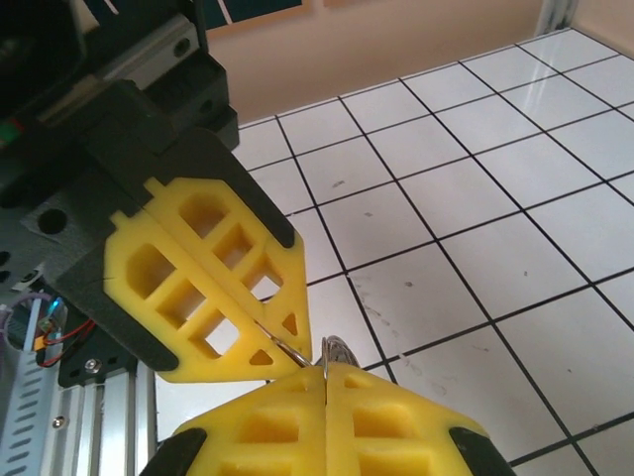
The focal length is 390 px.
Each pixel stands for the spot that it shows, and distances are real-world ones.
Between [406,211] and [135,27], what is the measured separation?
362 millimetres

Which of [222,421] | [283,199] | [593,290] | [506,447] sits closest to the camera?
[222,421]

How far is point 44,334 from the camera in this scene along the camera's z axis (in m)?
0.381

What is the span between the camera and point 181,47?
112mm

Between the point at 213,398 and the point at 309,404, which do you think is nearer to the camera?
the point at 309,404

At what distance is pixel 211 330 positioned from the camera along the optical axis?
0.107 m

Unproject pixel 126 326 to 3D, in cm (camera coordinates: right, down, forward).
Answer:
(-4.5, 2.0, 9.2)

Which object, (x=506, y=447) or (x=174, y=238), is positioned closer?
(x=174, y=238)

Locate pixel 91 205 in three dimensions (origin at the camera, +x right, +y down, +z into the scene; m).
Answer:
(-0.053, -0.009, 0.091)

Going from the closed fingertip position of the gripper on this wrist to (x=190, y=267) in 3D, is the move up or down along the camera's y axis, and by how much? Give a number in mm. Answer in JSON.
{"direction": "up", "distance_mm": 28}

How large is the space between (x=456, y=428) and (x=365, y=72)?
666mm

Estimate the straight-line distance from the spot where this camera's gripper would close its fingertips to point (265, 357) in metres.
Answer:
0.021

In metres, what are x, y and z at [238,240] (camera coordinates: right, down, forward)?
(-0.021, 0.000, 0.107)

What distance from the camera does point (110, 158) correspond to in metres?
0.091

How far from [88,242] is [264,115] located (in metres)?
0.544

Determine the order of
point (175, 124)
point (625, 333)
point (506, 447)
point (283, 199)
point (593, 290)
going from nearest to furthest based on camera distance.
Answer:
point (175, 124) < point (506, 447) < point (625, 333) < point (593, 290) < point (283, 199)

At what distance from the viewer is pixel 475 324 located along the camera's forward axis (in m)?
0.341

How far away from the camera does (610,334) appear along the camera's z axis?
0.319m

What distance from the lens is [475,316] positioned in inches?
13.60

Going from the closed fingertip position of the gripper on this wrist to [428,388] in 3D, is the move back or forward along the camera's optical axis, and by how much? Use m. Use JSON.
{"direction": "forward", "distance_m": 0.220}

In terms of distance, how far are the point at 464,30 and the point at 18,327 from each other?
2.477ft

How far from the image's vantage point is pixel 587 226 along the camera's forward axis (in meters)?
0.387

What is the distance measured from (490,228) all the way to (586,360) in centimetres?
14.7

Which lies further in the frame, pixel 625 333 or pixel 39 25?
pixel 625 333

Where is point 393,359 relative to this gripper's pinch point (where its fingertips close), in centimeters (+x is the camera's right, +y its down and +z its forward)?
(6.3, 6.5, 23.9)

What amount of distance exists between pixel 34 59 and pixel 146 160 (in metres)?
0.028

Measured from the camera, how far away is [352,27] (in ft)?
1.958
